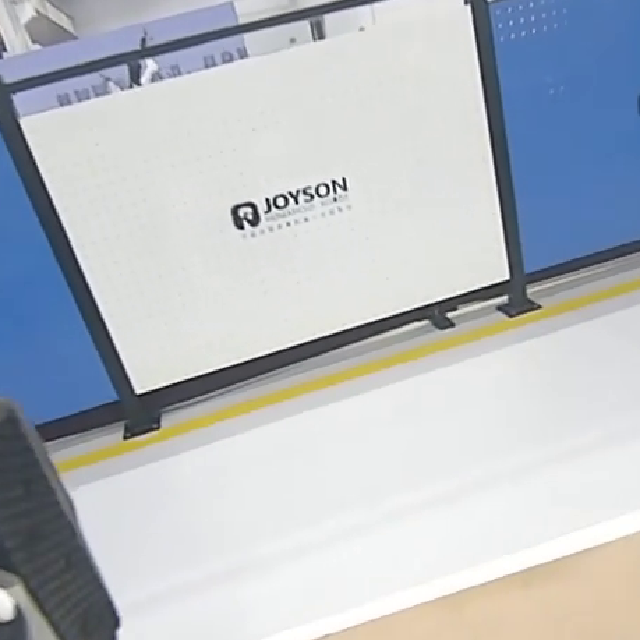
the fence panels near (264, 243) z distance from camera (m) = 2.34
the fence panels near (264, 243) longest visible dimension (m) = 1.49
the fence panels near (264, 243) width (m) = 0.98
